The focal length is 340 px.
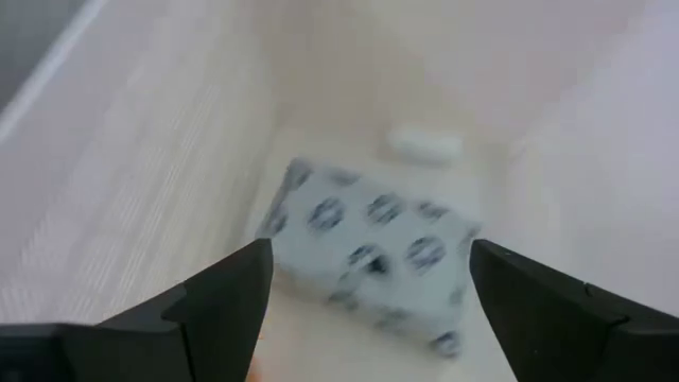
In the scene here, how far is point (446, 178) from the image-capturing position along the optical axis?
357mm

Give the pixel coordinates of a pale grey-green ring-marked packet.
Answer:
[366,253]

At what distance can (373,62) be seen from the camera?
30.4 centimetres

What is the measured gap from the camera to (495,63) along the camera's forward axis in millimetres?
282

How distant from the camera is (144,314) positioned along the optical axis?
0.199ft

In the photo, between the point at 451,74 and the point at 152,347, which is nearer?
the point at 152,347

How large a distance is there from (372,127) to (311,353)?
0.230 metres

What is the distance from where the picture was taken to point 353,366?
0.294 m

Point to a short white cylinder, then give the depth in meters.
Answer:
(423, 143), 0.361 meters

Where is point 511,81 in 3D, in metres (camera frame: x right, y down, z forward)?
(0.145, -0.097, 0.293)

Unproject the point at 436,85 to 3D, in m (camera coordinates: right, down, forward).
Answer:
(0.086, -0.100, 0.314)

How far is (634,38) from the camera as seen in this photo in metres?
0.241

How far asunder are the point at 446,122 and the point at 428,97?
0.039m

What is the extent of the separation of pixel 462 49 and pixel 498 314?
0.247 metres

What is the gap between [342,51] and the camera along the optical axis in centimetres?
29.9

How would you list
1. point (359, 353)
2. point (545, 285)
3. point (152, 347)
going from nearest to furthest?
point (152, 347) → point (545, 285) → point (359, 353)

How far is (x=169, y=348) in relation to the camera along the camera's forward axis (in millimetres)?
54

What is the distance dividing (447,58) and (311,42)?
117 millimetres

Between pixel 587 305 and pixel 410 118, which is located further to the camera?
pixel 410 118
